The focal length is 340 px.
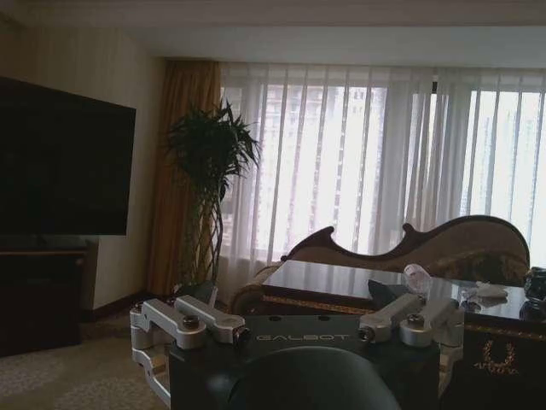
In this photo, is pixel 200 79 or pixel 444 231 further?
pixel 200 79

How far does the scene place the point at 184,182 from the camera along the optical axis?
304.0cm

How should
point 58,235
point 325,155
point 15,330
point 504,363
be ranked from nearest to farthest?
point 504,363 → point 15,330 → point 58,235 → point 325,155

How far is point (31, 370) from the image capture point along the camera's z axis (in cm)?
179.5

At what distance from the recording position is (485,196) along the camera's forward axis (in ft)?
9.18

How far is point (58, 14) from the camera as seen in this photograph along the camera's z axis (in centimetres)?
244.1

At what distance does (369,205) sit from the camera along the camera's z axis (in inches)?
115.81

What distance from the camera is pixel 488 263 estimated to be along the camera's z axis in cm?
200.8

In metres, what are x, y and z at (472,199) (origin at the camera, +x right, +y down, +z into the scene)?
(1.664, -0.073, 2.814)

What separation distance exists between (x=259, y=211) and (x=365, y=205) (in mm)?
946

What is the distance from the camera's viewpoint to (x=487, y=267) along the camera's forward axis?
200.4 centimetres

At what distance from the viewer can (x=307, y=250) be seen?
2438mm

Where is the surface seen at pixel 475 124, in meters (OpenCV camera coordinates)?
(1.695, -0.704, 2.816)

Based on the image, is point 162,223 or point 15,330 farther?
point 162,223

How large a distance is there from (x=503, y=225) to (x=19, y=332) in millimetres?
3062

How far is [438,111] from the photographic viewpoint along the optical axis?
2.86 m

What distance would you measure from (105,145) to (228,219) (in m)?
1.27

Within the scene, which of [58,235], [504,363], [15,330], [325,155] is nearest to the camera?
[504,363]

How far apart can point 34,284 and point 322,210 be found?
2158mm

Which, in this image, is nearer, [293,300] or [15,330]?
[293,300]

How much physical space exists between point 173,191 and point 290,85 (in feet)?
4.70

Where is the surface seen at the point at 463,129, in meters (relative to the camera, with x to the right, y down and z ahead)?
(1.602, -0.665, 2.831)

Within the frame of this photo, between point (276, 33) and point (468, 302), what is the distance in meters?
2.10
